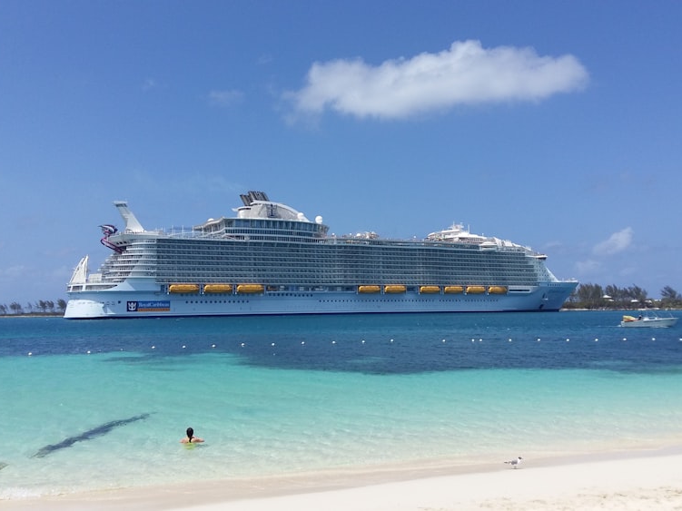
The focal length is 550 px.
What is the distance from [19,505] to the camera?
7.99 m

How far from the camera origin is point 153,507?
7.56 m

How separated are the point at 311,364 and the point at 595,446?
1466 cm

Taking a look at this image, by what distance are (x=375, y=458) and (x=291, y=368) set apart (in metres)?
12.8

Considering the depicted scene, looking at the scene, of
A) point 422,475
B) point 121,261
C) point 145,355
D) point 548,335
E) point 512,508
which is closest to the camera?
point 512,508

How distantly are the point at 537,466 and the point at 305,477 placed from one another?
3.87 m

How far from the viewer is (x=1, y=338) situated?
4834 cm

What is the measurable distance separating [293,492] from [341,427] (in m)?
4.25

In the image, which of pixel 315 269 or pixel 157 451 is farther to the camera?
pixel 315 269

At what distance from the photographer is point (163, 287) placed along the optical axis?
6560 cm

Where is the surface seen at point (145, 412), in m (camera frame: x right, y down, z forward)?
(-5.12, 4.12, 14.41)

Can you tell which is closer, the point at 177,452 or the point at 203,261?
the point at 177,452

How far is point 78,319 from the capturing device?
66.9 metres

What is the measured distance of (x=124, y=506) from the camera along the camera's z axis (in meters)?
7.70

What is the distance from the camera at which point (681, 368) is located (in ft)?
70.7

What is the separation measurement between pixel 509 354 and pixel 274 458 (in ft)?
64.7

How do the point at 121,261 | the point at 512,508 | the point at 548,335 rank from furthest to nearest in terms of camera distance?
1. the point at 121,261
2. the point at 548,335
3. the point at 512,508

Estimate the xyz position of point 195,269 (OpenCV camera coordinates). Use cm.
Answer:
(-1809, 171, 6842)

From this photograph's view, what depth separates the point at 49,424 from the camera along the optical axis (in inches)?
522

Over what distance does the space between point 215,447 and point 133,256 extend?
194 feet

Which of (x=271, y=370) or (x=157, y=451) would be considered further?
(x=271, y=370)

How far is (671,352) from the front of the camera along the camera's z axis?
2797 cm

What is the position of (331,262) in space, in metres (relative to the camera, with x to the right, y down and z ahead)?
(-1.42, 1.03, 76.44)
